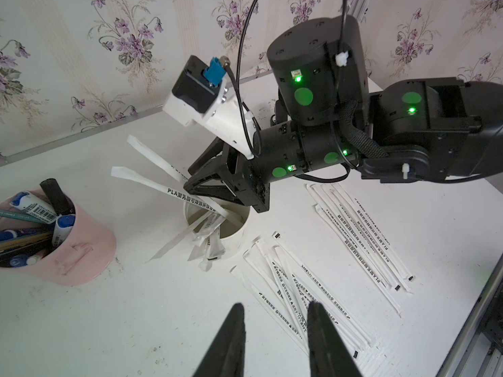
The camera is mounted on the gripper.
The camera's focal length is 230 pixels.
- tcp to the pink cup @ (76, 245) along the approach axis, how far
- The forward distance from the fingertips along the approach axis to the pink cup @ (76, 245) is 0.157 m.
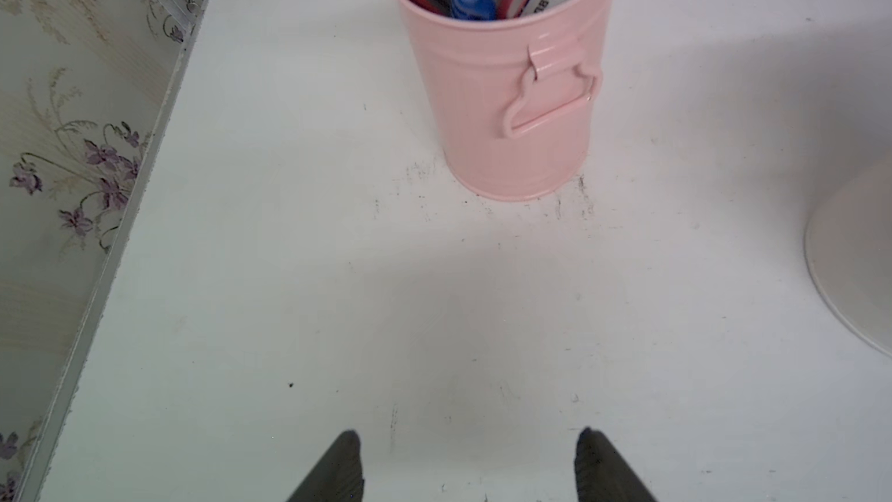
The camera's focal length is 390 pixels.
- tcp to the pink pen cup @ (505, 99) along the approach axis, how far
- The forward distance from the fingertips along the approach axis to the pink pen cup @ (505, 99) is 0.097 m.
